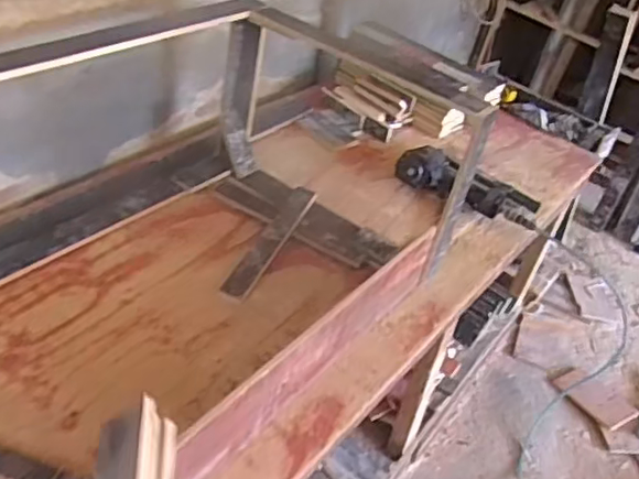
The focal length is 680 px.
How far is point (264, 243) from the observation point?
1.40 meters

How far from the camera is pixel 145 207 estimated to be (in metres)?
1.43

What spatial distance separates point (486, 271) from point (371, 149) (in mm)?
517

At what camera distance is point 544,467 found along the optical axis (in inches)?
77.04

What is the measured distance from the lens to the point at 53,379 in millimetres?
1073

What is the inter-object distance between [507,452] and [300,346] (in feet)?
3.87

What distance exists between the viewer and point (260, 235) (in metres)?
1.41

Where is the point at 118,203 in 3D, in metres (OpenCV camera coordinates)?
(-0.424, -0.077, 1.432)

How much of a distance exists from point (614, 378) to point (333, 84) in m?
1.31

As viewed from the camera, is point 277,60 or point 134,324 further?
point 277,60

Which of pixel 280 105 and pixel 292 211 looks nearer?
pixel 292 211

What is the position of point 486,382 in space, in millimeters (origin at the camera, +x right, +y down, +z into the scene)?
(515, 441, 2133)

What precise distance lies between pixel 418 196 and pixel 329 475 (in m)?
0.69

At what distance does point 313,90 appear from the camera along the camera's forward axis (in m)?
2.03

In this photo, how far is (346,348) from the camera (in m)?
1.20

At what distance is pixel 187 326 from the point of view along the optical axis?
1206mm

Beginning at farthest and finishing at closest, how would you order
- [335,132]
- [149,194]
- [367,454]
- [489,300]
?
[489,300] > [335,132] > [367,454] > [149,194]

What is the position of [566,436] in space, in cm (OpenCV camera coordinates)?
(73.2, 58.3, 205.5)

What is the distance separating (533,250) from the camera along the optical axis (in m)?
2.29

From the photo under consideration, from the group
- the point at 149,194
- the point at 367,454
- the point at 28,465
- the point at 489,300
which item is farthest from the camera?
the point at 489,300

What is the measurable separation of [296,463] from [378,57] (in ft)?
4.31

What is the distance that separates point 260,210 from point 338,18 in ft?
3.11

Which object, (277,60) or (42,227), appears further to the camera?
(277,60)
